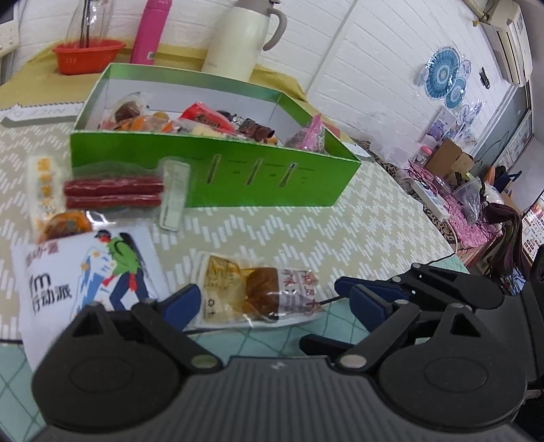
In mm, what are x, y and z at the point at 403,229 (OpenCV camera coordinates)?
(189, 5, 358)

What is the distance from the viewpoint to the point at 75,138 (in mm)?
113

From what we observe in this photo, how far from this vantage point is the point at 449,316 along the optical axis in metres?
0.076

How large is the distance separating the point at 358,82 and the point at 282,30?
0.469 m

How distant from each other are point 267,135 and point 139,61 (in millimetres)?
421

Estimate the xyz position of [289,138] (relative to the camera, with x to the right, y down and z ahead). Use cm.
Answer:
(1.4, -13.4, 36.9)

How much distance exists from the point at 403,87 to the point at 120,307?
120.8 cm

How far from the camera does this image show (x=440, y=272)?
17.3cm

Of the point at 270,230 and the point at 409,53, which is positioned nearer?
the point at 270,230

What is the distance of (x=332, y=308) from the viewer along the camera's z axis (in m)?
0.196

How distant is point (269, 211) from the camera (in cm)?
24.8

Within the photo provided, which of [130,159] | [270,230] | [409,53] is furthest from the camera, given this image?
[409,53]

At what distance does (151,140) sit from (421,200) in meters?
0.894

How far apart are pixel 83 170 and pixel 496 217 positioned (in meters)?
1.872

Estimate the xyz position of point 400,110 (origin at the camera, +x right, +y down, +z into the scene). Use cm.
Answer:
(56.3, -54.4, 100.4)

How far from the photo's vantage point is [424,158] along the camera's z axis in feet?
4.272

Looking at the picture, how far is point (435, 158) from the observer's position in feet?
4.283

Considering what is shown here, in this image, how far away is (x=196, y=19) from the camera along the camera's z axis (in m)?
0.466

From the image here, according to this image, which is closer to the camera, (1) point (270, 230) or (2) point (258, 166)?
(2) point (258, 166)

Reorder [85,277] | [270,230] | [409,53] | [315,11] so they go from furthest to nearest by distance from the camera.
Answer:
[409,53] > [315,11] > [270,230] > [85,277]

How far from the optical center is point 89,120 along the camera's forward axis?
161 millimetres

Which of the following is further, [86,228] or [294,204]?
[294,204]

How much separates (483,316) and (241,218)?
0.217m
